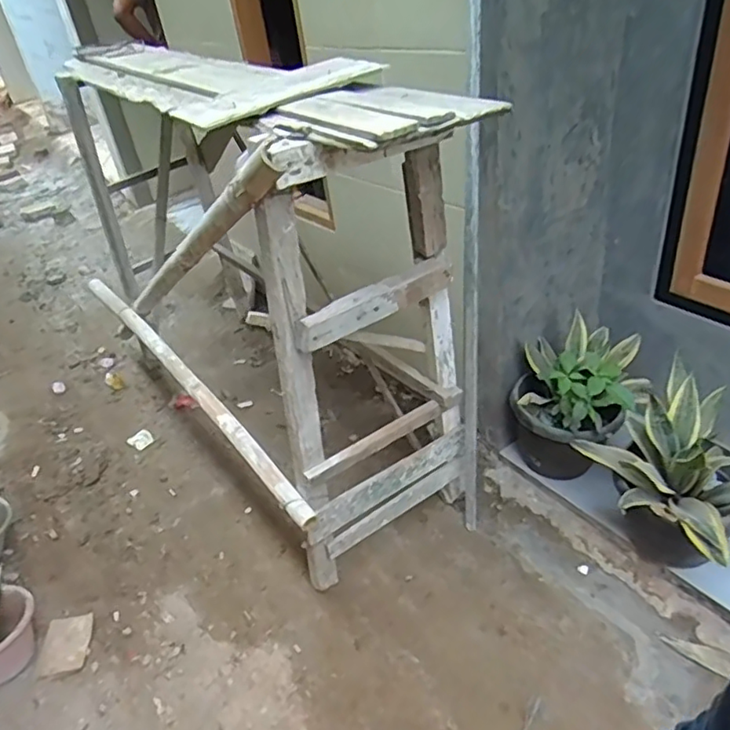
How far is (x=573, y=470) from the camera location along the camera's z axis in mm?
1739

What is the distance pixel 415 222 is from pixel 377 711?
3.832 feet

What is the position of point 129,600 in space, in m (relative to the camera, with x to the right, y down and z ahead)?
(-0.693, 0.693, 1.758)

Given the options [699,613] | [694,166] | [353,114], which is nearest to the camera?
[353,114]

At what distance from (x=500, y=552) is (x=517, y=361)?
56.7 centimetres

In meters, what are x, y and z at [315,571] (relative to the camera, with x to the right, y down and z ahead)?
(-0.136, 0.570, 1.655)

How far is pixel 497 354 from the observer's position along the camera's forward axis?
181.2 centimetres

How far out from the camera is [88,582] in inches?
71.92

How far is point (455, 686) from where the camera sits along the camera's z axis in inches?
60.42

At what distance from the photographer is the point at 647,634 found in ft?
4.87

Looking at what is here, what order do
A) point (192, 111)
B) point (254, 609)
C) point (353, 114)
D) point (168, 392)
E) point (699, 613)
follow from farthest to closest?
point (168, 392) → point (254, 609) → point (699, 613) → point (192, 111) → point (353, 114)

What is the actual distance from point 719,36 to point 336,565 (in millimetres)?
1923

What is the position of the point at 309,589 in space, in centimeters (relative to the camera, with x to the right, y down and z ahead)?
(-16.0, 65.2, 173.5)

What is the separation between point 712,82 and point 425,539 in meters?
1.65

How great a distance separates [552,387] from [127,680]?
1373mm

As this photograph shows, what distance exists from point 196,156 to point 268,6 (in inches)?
24.42

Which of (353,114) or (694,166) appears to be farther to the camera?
(694,166)

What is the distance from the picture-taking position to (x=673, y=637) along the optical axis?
1464 millimetres

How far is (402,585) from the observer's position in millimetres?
1698

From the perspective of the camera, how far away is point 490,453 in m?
2.02

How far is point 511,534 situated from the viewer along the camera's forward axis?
1776 millimetres

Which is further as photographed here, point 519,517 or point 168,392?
point 168,392

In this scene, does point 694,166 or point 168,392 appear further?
point 168,392
